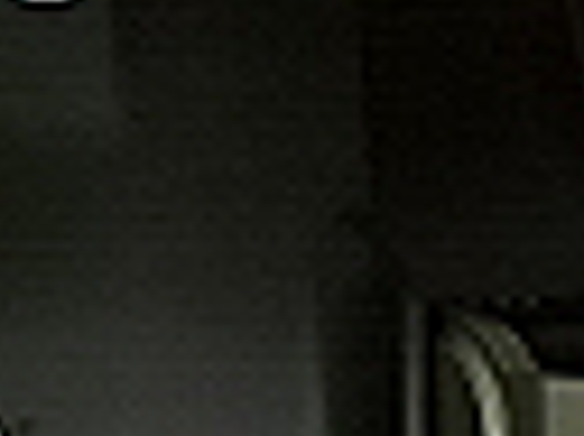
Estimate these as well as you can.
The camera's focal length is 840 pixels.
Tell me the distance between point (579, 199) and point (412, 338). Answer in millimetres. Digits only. 215
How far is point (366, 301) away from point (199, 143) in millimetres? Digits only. 123
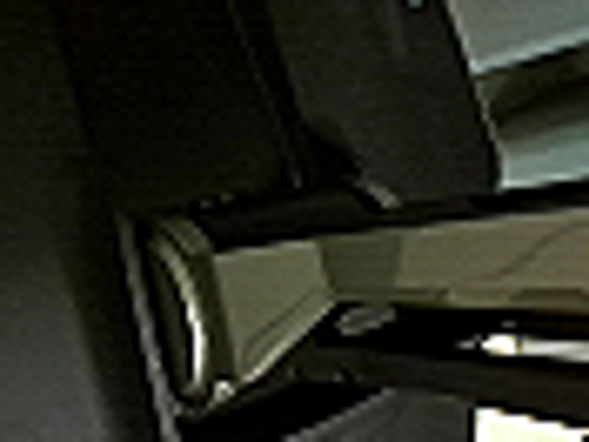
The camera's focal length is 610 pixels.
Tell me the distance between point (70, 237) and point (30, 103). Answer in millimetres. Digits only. 103
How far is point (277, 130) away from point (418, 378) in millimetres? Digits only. 328
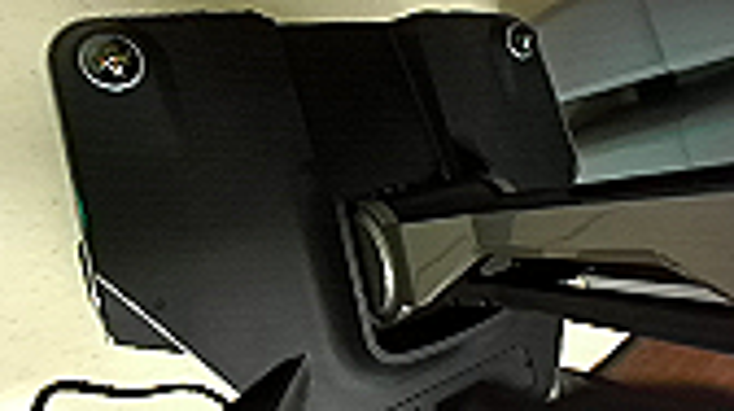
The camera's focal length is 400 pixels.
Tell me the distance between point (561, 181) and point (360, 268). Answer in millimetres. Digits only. 399
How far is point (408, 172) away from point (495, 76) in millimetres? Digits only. 212
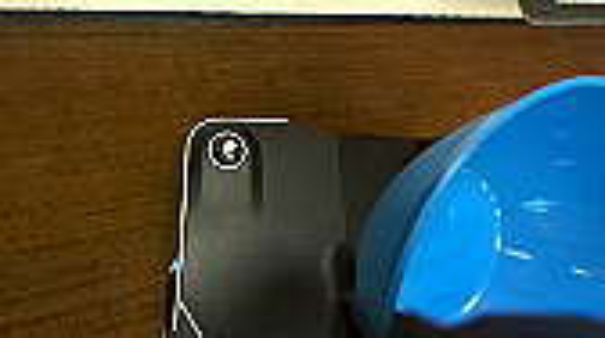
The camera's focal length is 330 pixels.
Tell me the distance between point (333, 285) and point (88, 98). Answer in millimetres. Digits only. 552
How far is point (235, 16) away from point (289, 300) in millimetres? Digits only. 731
